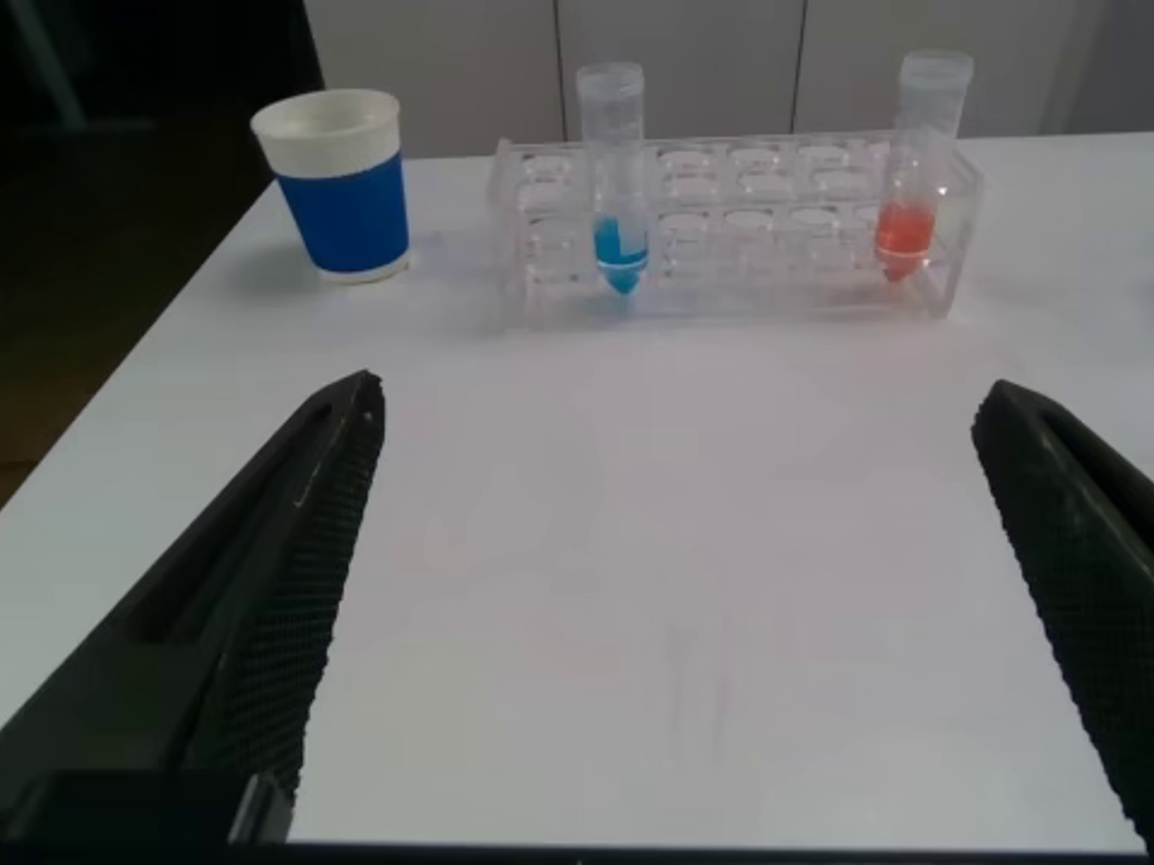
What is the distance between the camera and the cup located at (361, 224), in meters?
0.439 meters
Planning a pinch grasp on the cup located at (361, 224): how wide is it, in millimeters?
65 millimeters
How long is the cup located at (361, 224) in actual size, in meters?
0.108 meters
